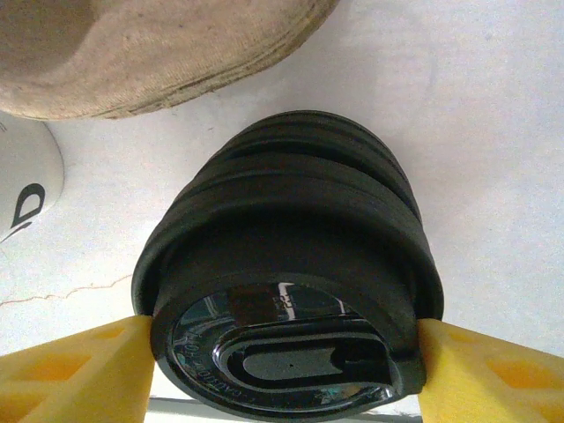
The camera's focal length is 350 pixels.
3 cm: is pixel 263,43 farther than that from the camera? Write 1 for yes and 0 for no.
1

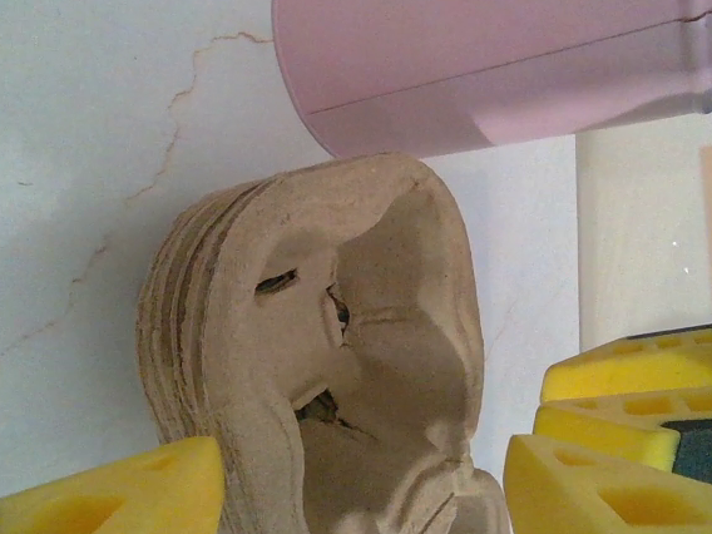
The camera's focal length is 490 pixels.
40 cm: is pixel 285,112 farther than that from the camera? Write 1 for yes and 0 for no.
0

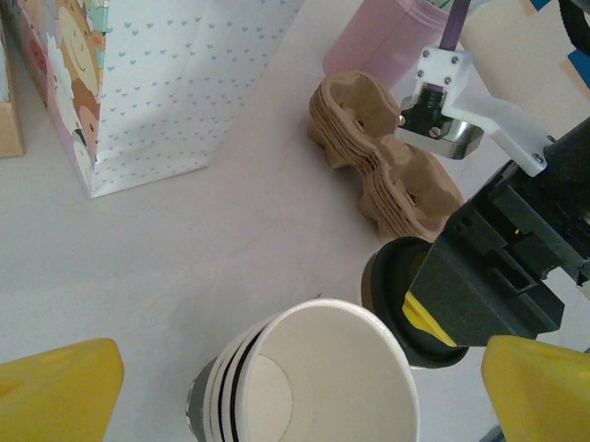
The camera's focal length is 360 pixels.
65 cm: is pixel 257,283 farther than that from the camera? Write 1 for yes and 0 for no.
0

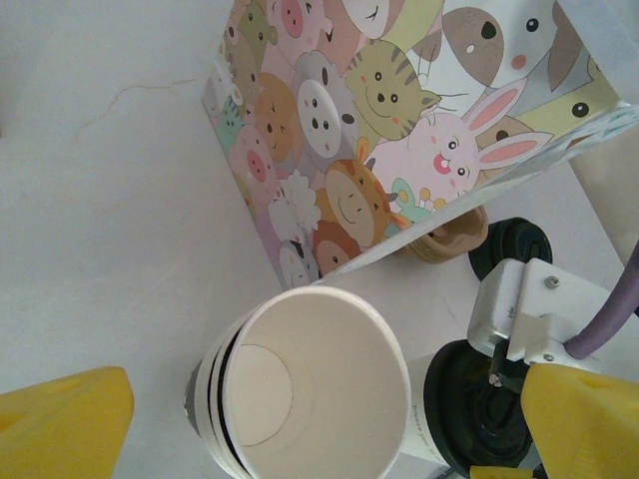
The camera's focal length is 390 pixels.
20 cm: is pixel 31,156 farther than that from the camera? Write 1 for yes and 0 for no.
1

